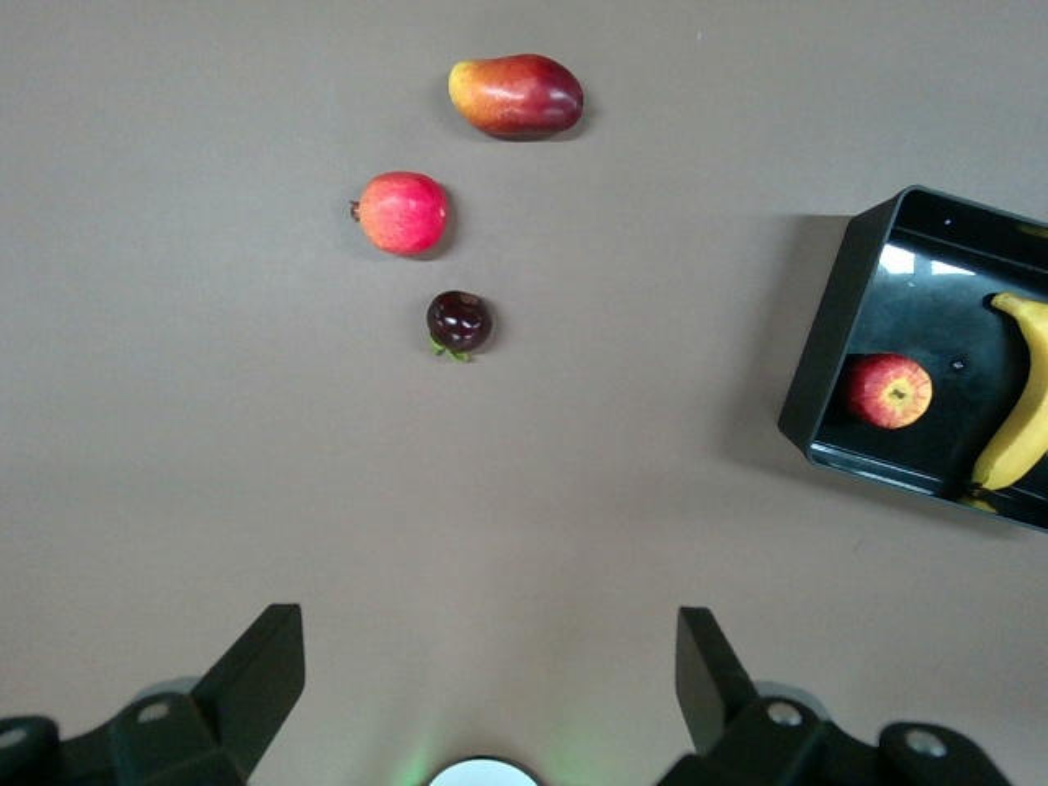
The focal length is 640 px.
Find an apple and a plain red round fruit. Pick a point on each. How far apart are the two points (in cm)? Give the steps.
Apple: at (891, 393), depth ≈ 56.6 cm
Plain red round fruit: at (402, 213), depth ≈ 55.4 cm
Offset in the image plane ≈ 46.4 cm
Depth offset = 56.6 - 55.4 = 1.2 cm
Straight-line distance = √(offset in the image plane² + depth offset²) = √(46.4² + 1.2²) = 46.4 cm
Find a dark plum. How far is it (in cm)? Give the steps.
Position in the image: (459, 321)
Edge pixels: (426, 314), (488, 335)
Size in pixels = √((488 - 426)² + (335 - 314)²) = 65 px
Physical size ≈ 6.1 cm
Depth = focal length × physical size / size in pixels = 640 × 6.1 / 65 = 60.1 cm
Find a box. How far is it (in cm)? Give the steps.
Position in the image: (834, 328)
Edge pixels: (908, 488), (991, 208)
Size in pixels = √((991 - 908)² + (488 - 208)²) = 292 px
Physical size ≈ 27.5 cm
Depth = focal length × physical size / size in pixels = 640 × 27.5 / 292 = 60.3 cm
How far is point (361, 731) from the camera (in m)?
0.717
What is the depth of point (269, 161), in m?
0.617
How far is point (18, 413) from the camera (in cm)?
66.8
